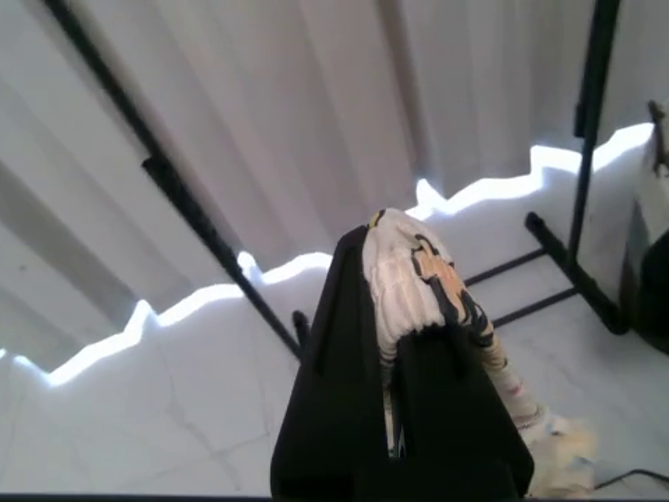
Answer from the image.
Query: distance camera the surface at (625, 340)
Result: 101.0 centimeters
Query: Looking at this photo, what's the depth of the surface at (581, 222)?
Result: 100.0 centimeters
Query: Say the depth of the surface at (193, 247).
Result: 128.2 centimeters
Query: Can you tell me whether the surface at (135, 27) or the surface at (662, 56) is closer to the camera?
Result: the surface at (135, 27)
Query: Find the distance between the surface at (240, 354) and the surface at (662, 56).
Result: 139.4 centimeters
